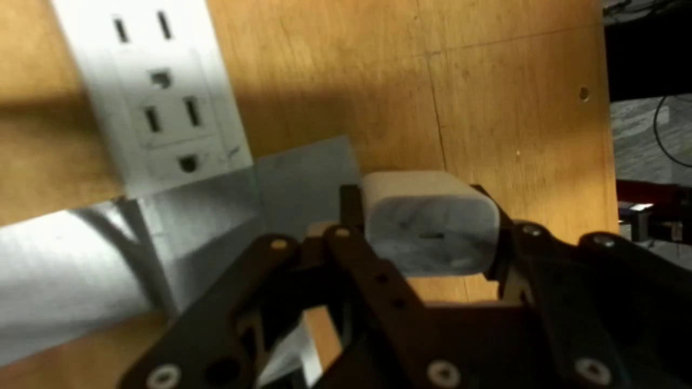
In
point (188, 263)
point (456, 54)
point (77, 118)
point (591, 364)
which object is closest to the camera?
point (591, 364)

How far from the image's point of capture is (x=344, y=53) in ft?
0.63

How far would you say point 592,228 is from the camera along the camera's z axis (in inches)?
11.42

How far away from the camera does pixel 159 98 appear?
0.16 metres

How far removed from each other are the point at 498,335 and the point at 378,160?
0.13m

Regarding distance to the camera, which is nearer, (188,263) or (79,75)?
(79,75)

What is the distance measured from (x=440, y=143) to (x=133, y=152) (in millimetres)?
152

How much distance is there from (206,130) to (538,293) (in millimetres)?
136

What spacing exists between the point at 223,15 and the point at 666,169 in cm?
205.0

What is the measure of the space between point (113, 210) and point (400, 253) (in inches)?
4.57

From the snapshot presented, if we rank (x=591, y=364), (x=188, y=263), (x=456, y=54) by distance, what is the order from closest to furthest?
1. (x=591, y=364)
2. (x=188, y=263)
3. (x=456, y=54)

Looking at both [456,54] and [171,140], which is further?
[456,54]

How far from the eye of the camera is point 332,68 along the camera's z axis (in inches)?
7.48

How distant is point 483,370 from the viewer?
0.08m

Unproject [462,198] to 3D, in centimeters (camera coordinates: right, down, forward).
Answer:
(3.8, 0.0, 13.0)

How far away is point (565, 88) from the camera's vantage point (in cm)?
25.8

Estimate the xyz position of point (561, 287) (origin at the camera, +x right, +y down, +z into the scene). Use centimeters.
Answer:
(5.0, 2.1, 9.3)

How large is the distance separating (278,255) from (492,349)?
0.06 m

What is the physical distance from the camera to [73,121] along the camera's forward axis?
0.15m

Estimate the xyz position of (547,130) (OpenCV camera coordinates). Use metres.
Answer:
(0.129, -0.043, 0.256)

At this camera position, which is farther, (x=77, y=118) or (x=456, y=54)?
(x=456, y=54)

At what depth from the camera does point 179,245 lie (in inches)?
6.60

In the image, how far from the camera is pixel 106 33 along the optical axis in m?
0.15
